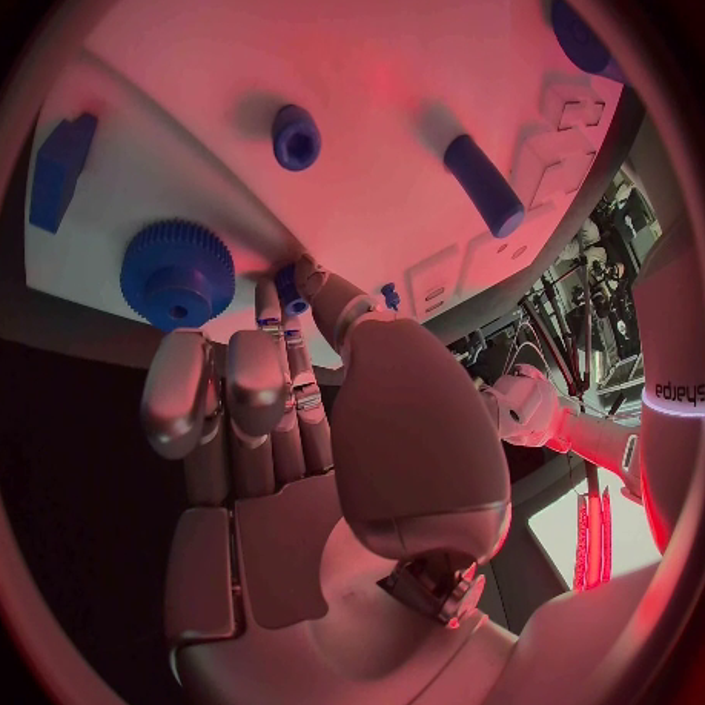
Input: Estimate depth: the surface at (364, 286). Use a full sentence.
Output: Along the camera's viewing axis, the surface at (364, 286) is 0.174 meters out.
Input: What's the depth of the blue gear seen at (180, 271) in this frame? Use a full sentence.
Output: From the lens, the blue gear seen at (180, 271) is about 0.071 meters away.
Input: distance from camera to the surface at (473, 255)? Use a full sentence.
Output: The surface at (473, 255) is at a depth of 0.175 meters.
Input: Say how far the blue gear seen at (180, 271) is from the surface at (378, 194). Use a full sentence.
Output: The 3D distance between the blue gear seen at (180, 271) and the surface at (378, 194) comes to 0.097 meters.
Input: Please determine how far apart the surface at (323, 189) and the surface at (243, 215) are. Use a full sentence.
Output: The distance from the surface at (323, 189) to the surface at (243, 215) is 0.038 meters.
